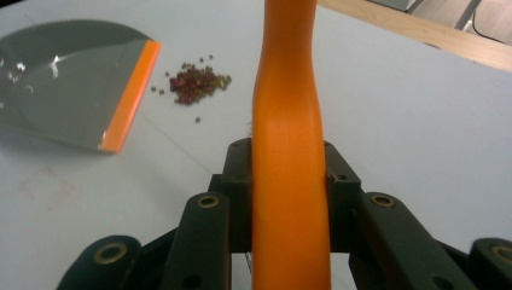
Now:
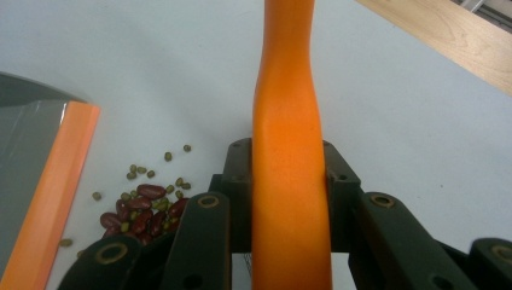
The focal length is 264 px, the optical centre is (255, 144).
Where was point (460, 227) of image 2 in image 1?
[355, 78]
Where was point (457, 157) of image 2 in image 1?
[356, 54]
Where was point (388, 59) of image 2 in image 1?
[319, 21]
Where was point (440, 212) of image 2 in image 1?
[344, 73]
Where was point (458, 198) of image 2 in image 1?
[355, 68]
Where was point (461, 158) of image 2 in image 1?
[359, 54]
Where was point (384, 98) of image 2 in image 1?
[316, 35]
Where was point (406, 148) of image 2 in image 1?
[327, 52]
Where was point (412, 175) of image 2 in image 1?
[330, 62]
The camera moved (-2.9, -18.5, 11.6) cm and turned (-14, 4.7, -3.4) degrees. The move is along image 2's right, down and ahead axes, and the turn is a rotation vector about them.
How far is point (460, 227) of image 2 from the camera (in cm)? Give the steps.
In image 1: (355, 78)
Lens distortion: small
Without the rotation = (355, 78) rotated by (14, -4.7, 3.4) degrees = (345, 13)
Shift in y = 13 - 227 = -214 px
Pixels from centre = 13 - 144 = -131 px
Depth = (focal length · move down - pixels from centre · move ahead) / shift = (264 · (-18.5) - (-131) · 11.6) / (-214) = (-4884 - (-1519.6)) / (-214) = -3364.4 / (-214) = 15.7 cm
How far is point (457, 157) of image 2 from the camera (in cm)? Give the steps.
In image 1: (356, 54)
Lens distortion: small
Without the rotation = (356, 54) rotated by (14, -4.7, 3.4) degrees = (350, -16)
Shift in y = -16 - 157 = -173 px
Pixels from centre = -16 - 144 = -160 px
Depth = (focal length · move down - pixels from centre · move ahead) / shift = (264 · (-18.5) - (-160) · 11.6) / (-173) = (-4884 - (-1856)) / (-173) = -3028 / (-173) = 17.5 cm
